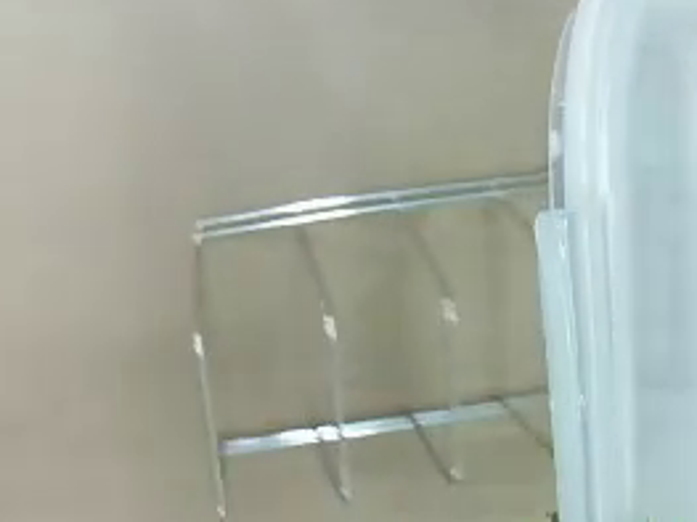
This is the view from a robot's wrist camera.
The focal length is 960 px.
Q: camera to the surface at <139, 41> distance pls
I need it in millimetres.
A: approximately 335 millimetres
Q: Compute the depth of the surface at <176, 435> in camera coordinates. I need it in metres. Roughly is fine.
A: approximately 0.37 metres
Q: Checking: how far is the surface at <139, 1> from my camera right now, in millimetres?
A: approximately 331 millimetres
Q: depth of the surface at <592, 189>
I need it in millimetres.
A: approximately 132 millimetres
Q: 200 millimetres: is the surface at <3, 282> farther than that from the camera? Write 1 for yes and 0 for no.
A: 1
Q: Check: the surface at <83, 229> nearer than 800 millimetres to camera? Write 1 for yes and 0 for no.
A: 1
